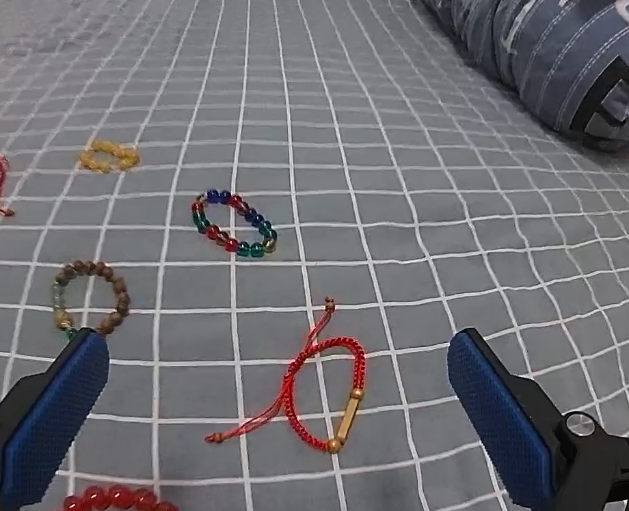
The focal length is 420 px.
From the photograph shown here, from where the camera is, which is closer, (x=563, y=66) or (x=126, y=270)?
(x=126, y=270)

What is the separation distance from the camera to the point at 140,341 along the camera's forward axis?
243 mm

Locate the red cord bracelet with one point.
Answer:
[327, 400]

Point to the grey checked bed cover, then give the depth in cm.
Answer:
(408, 154), 40.7 cm

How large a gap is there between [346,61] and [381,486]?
532 mm

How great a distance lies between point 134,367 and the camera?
23.1 centimetres

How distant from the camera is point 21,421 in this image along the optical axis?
0.212ft

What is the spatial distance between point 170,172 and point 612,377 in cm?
40.7

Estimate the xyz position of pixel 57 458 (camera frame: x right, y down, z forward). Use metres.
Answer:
(-0.055, 0.046, 0.072)

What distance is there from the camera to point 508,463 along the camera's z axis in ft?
0.254

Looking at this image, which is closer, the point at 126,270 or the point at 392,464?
the point at 392,464

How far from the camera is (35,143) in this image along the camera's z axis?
350 mm

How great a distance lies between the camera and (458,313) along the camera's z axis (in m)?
0.292

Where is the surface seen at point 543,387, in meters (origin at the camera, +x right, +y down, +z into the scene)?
(0.162, 0.095, 0.257)

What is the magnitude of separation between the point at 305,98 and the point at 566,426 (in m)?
0.452

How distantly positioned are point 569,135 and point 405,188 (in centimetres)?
31.6

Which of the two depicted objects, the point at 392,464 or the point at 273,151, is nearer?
the point at 392,464

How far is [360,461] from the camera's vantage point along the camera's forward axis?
0.219 meters

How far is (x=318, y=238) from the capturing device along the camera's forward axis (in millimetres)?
319
